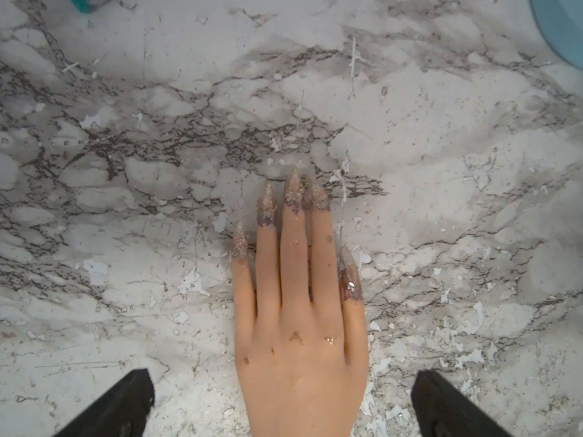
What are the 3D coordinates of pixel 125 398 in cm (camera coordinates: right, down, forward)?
(-5.0, 5.1, 7.8)

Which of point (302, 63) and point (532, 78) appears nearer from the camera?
point (302, 63)

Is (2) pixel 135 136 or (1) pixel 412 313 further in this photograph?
(1) pixel 412 313

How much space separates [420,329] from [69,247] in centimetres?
25.5

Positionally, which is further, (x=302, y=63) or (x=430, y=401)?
(x=302, y=63)

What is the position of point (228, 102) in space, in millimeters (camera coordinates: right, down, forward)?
(-45, -77, 194)

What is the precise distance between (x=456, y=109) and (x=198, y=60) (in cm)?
20.8

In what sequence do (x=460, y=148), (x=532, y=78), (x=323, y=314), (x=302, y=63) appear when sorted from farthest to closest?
(x=532, y=78)
(x=460, y=148)
(x=302, y=63)
(x=323, y=314)

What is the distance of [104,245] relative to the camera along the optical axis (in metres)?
0.17

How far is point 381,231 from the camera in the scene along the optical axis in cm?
21.4

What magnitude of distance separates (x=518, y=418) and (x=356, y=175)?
0.23 m

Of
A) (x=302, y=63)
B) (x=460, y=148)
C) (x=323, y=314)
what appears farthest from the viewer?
(x=460, y=148)

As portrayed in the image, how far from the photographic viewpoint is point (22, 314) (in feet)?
0.52

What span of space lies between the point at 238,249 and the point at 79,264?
0.10 m

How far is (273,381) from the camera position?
0.499 ft

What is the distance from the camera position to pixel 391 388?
20.7 centimetres

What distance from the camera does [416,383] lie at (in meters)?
0.09

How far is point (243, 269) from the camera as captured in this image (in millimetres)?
171

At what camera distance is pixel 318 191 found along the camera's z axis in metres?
0.19

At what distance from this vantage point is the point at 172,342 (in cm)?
17.5

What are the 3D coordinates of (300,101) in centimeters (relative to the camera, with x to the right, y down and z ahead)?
(0.6, -8.1, 20.6)

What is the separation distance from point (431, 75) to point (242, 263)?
0.685ft

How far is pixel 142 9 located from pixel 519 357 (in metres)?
0.38
